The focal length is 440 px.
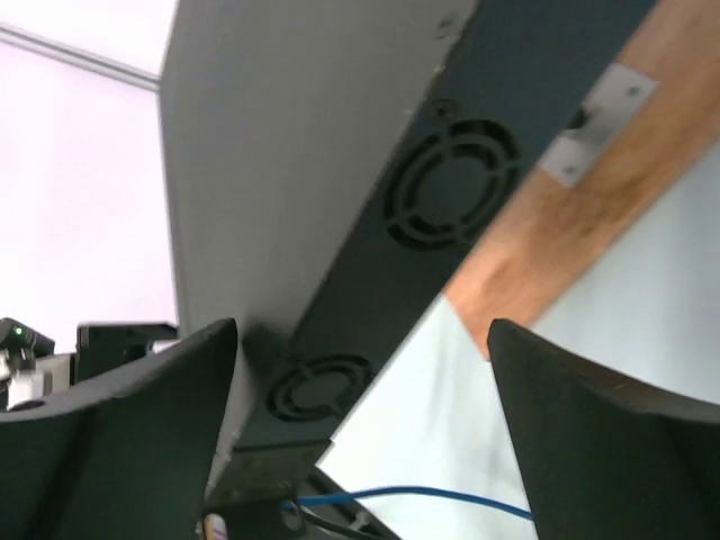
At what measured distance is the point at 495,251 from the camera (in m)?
0.46

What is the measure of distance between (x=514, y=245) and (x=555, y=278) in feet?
0.19

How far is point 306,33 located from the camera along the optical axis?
5.96 inches

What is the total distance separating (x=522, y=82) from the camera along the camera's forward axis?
0.311 ft

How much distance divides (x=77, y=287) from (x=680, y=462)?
1.05m

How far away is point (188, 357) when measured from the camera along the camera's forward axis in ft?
0.35

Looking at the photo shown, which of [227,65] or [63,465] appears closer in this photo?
[63,465]

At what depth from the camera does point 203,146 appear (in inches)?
9.42

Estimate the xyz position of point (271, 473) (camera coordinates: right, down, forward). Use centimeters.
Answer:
(-3.6, 7.6, 16.7)

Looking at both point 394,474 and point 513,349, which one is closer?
point 513,349

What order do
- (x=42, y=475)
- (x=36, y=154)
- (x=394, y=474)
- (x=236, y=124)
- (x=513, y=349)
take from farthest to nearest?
(x=36, y=154), (x=394, y=474), (x=236, y=124), (x=513, y=349), (x=42, y=475)

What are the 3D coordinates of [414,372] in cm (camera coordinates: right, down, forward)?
(6.1, 12.4, 54.3)

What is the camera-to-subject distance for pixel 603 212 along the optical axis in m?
0.37

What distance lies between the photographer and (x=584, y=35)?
0.09 meters

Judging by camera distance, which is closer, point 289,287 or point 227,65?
point 289,287

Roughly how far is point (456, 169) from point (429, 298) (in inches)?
1.63

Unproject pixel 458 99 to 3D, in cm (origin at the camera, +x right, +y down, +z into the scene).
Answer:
(2.0, -3.7, 9.4)

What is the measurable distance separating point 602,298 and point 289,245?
32.1cm

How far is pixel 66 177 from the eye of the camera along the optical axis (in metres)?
0.89

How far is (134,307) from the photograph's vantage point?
37.51 inches

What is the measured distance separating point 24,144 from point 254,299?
0.98 meters

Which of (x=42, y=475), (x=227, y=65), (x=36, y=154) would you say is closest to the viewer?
(x=42, y=475)

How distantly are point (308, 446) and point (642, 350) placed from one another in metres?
0.29
